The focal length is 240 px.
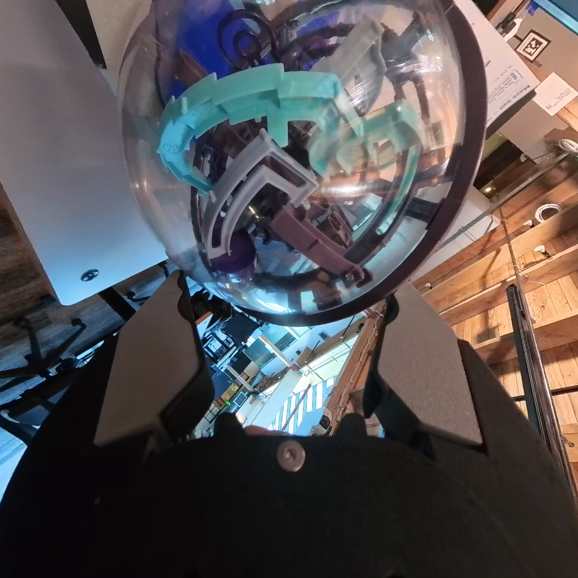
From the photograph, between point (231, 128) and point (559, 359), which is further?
point (559, 359)

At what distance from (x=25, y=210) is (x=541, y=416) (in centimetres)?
288.4

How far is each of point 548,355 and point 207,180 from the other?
3.836 meters

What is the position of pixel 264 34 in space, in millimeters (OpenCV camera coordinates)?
(-9, -88, 84)

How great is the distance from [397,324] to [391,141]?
0.065m

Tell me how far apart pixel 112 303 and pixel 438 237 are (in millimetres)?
1946

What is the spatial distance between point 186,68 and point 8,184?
0.374 m

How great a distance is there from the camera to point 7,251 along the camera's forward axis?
111.0 centimetres

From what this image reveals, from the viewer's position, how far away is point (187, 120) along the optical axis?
7.9 cm

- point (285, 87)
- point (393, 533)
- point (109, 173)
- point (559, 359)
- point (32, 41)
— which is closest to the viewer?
point (393, 533)

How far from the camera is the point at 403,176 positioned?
87 millimetres

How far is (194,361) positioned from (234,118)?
78 millimetres

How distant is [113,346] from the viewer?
0.262 feet

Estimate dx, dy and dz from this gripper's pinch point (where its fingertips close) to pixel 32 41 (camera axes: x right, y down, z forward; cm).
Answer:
(-24.3, -22.1, 7.8)

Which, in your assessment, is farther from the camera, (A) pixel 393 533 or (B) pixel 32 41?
(B) pixel 32 41

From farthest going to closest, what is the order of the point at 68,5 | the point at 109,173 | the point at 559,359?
1. the point at 559,359
2. the point at 109,173
3. the point at 68,5

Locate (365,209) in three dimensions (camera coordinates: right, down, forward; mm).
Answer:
(28, -29, 90)

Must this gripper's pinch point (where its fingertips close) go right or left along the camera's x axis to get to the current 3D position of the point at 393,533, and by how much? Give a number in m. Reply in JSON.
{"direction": "right", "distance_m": 0.018}

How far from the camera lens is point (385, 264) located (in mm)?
96

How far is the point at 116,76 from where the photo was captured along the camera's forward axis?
118mm

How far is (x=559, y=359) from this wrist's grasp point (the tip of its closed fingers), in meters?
3.666

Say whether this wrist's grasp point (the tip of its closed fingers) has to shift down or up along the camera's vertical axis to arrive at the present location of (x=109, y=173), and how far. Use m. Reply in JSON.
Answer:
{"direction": "up", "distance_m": 0.168}

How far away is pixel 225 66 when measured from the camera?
8.5 cm

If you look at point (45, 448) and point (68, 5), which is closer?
point (45, 448)

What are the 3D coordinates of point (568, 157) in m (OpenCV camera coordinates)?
(5.734, -2.690, 4.975)

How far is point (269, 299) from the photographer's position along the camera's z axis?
0.109 meters

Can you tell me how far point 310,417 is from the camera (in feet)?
13.148
